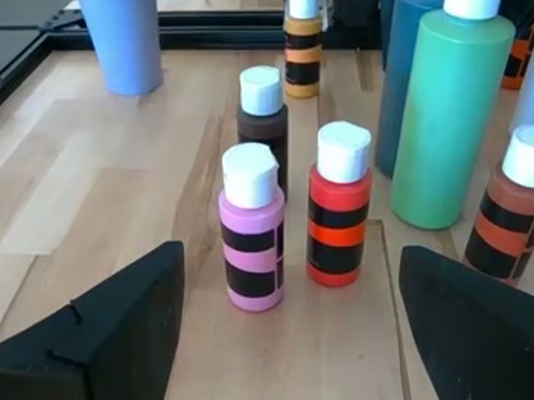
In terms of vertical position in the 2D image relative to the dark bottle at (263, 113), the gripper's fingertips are further down.
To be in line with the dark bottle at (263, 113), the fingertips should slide 0.2 centimetres to the left.
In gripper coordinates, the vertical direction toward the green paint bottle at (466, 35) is up.
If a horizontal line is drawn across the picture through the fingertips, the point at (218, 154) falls above it.
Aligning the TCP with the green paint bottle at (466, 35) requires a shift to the right.
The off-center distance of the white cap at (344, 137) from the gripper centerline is 3.7 centimetres to the right.
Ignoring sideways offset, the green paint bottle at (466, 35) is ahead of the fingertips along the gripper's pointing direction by 16.8 centimetres.
